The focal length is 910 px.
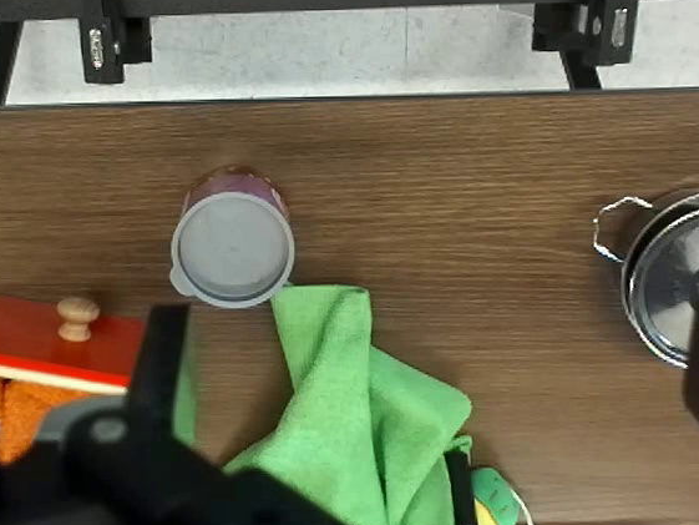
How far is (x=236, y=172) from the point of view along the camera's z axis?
0.53 m

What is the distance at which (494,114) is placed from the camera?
1.759 ft

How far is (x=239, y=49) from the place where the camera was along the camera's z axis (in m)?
1.22

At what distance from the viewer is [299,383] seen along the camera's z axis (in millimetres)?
565

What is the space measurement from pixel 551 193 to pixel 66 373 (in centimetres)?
29.8

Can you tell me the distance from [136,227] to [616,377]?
31.8 cm

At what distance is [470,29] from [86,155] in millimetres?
814

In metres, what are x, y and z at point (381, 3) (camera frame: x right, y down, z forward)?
(0.018, -0.144, 0.506)

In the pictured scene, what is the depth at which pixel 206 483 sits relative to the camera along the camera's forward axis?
99 millimetres

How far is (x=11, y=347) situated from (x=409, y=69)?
0.86 meters

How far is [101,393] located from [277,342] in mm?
132

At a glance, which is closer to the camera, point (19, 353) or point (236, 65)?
point (19, 353)

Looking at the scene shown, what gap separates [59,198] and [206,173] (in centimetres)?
8.8

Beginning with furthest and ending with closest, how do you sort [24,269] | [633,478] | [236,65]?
[236,65] → [633,478] → [24,269]

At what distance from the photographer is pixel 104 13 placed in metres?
0.48

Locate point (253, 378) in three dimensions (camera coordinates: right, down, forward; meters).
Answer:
(-0.061, 0.073, 0.574)

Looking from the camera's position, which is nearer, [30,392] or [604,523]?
[30,392]

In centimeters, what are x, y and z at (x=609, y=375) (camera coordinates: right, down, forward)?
(16.6, 7.2, 59.9)

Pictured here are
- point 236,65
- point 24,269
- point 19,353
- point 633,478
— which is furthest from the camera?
point 236,65

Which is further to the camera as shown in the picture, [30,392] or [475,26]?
[475,26]

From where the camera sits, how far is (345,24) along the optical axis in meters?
1.22

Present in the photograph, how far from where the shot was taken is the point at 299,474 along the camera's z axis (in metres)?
0.56

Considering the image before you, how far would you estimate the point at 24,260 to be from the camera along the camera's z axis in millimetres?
539
